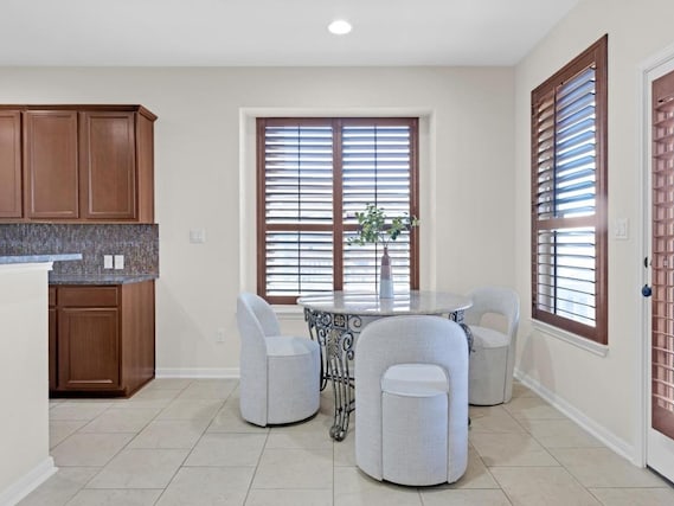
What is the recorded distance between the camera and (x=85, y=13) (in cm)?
315

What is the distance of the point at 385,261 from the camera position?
3.27m

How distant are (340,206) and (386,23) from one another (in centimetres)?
164

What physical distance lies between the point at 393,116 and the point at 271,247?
1715 millimetres

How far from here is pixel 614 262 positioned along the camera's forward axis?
2.61 meters

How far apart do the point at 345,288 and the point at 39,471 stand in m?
2.68

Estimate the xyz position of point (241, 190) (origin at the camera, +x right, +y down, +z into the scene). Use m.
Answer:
(-0.88, -0.58, 4.11)

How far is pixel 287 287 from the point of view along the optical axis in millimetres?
4309

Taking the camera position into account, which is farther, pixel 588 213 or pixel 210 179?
pixel 210 179

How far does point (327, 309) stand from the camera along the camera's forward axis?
8.90ft

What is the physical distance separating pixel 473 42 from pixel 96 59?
320cm

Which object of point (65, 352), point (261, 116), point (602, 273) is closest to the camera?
point (602, 273)

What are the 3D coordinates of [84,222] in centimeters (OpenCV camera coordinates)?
(-210, -26, 374)

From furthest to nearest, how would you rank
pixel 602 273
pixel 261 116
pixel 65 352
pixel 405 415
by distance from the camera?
pixel 261 116 → pixel 65 352 → pixel 602 273 → pixel 405 415

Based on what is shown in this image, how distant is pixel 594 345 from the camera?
2.76 meters

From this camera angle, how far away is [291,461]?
8.16 ft

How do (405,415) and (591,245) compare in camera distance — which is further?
(591,245)

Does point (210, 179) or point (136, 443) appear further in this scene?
point (210, 179)

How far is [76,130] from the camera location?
3714 mm

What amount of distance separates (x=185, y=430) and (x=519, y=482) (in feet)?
6.64

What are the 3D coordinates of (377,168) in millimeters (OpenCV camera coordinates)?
(388, -809, 4301)

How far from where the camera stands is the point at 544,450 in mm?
2583

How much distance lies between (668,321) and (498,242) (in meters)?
1.96
